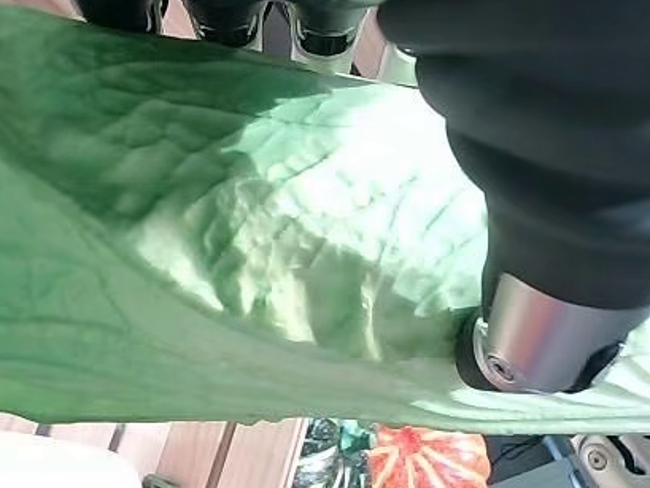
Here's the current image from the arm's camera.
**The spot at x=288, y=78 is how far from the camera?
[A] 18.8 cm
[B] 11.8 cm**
[B] 11.8 cm

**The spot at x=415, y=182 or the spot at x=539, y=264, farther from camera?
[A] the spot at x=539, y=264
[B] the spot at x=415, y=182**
[B] the spot at x=415, y=182

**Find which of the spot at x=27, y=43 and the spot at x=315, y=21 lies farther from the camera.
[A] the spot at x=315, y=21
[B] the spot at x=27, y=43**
[A] the spot at x=315, y=21

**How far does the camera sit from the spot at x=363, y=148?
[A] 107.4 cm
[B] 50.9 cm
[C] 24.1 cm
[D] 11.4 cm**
[D] 11.4 cm

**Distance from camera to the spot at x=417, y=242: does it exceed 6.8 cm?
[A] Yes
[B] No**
[A] Yes

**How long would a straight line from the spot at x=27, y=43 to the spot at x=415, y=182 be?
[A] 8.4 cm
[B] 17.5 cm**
[A] 8.4 cm

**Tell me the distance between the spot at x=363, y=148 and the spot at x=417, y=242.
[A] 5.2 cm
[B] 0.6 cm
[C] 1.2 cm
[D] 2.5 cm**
[D] 2.5 cm

